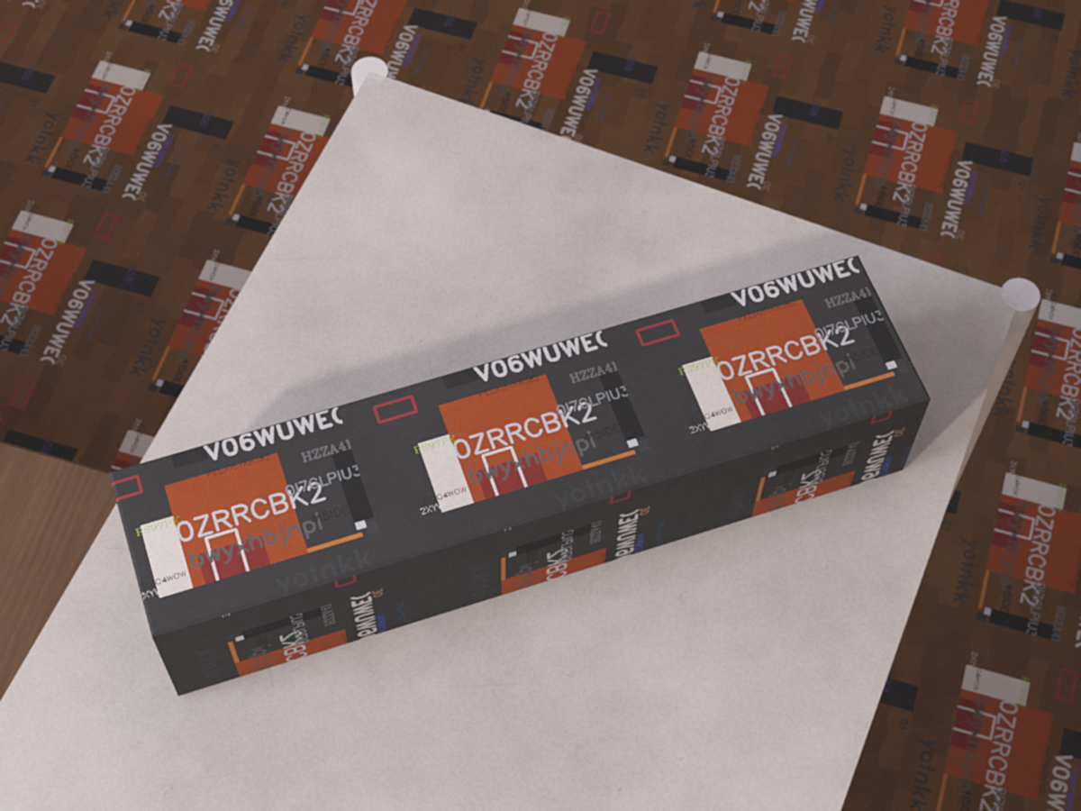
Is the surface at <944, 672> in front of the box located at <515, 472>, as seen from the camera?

no

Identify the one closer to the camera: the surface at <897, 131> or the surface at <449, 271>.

Pretty sure it's the surface at <449, 271>.

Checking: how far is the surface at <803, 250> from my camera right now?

The depth is 0.536 m.

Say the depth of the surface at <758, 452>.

Approximately 0.461 m.

